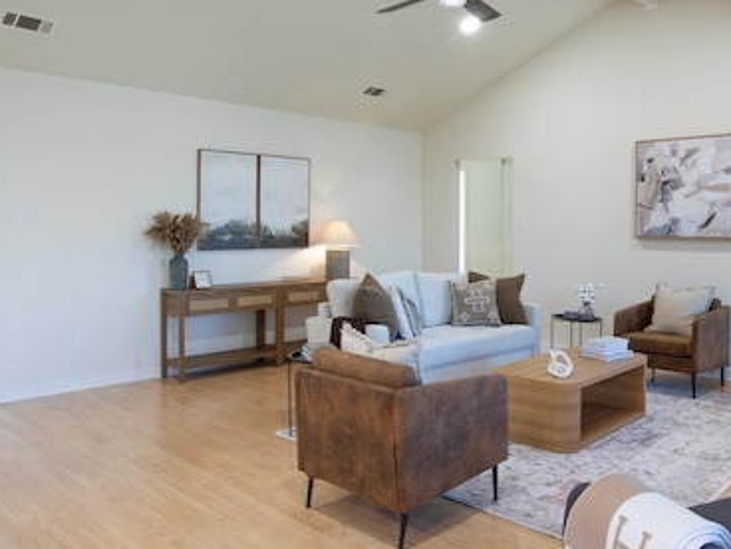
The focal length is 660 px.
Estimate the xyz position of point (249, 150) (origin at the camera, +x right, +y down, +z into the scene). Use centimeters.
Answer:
(-112, -121, 657)

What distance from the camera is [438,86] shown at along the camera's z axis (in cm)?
706

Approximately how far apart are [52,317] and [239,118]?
8.05 ft

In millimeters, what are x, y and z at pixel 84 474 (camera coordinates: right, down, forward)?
(-1515, 1085, 3723)

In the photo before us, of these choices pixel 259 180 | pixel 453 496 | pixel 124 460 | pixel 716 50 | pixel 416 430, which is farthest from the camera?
pixel 259 180

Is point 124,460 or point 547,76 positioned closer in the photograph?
point 124,460

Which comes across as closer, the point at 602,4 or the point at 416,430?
the point at 416,430

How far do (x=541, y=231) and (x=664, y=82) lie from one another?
187 centimetres

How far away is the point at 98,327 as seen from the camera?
572 cm

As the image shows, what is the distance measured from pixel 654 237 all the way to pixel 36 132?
5316 millimetres

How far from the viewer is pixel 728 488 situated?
127 inches

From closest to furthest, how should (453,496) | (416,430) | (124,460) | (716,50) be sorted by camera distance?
(416,430)
(453,496)
(124,460)
(716,50)

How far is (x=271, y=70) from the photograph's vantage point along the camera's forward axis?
602 centimetres

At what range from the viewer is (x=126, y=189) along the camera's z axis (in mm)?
5808

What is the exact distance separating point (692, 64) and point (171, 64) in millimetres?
4495

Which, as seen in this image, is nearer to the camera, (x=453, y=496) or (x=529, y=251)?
(x=453, y=496)

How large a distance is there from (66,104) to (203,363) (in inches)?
94.1

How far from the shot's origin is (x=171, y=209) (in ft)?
19.9

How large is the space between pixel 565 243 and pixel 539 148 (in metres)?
1.06

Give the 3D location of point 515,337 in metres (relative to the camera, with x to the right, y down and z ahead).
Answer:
(1.23, 0.51, 5.29)

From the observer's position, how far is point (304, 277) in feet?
23.3

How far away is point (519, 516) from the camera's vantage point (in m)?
3.03

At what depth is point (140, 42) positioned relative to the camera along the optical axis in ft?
17.1
